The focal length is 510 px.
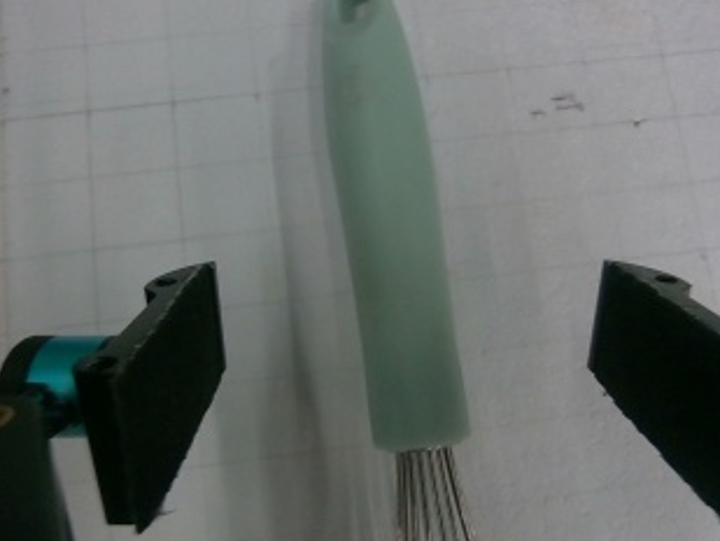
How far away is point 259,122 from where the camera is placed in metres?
0.142

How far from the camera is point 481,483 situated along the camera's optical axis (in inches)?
5.16

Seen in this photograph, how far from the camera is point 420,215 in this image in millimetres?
117

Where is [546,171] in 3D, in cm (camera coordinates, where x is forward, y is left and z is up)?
(14.4, -5.3, 2.8)

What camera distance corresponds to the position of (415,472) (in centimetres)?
13.0

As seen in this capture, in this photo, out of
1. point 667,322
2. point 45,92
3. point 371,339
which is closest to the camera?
point 667,322

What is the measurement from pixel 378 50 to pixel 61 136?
0.090 m

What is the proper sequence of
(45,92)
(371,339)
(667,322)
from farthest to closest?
(45,92) → (371,339) → (667,322)

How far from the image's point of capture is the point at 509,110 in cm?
14.6

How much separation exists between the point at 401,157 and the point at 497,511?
9.3cm

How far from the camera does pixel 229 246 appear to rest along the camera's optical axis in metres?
0.137

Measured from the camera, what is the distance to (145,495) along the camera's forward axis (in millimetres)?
69

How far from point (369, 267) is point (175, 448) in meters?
0.056

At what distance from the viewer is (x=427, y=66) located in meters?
0.147

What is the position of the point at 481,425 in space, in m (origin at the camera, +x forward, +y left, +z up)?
(0.133, -0.032, -0.041)

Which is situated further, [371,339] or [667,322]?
[371,339]

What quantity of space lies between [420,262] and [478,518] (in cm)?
7.0

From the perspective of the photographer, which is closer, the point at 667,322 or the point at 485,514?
the point at 667,322

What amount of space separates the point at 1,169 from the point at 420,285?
118 millimetres

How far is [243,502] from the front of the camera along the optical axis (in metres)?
0.128

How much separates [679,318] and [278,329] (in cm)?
9.1

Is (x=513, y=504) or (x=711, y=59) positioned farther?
(x=711, y=59)

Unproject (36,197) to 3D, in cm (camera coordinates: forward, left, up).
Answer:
(13.6, 8.8, 2.0)
